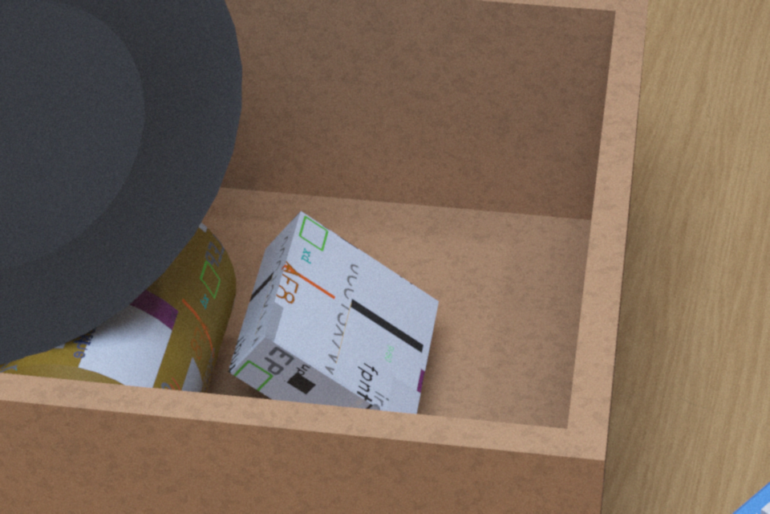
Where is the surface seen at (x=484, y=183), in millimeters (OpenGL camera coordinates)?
(47, 35, -1025)

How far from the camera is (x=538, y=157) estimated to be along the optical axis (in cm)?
101.1

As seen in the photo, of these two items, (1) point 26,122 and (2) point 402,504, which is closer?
(2) point 402,504

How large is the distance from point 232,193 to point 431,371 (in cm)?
16.1

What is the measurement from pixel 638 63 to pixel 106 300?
256mm

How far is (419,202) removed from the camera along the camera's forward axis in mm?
1038

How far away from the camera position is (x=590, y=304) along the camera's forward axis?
2.617 feet

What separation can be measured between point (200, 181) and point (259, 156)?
0.656ft

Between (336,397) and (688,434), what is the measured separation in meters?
0.15

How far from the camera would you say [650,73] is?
3.717ft

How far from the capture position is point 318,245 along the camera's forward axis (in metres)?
0.92

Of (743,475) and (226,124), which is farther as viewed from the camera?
(743,475)

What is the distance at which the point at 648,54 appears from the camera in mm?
1147

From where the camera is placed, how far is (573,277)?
996 millimetres

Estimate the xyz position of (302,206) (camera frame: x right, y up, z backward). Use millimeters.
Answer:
(-39, 24, -1038)

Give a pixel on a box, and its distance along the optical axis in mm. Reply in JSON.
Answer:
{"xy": [333, 325], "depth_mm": 893}

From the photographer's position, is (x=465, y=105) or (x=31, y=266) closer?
(x=31, y=266)

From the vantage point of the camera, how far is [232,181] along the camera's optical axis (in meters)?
1.05
